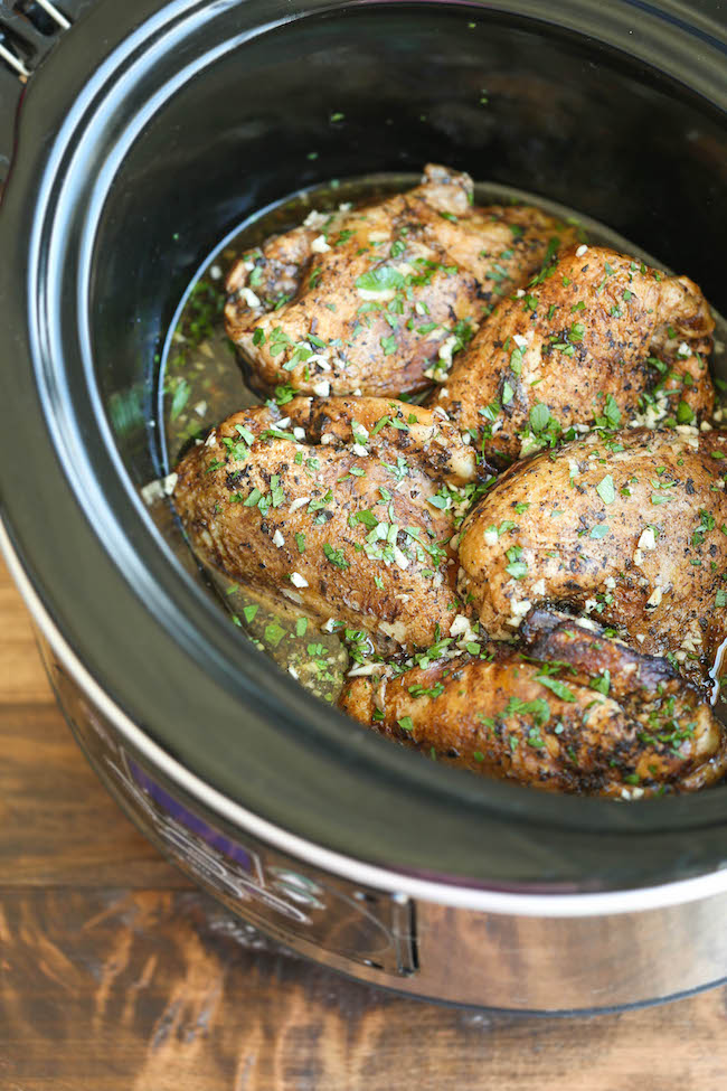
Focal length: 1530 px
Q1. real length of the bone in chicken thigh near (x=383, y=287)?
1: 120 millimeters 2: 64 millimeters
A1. 1

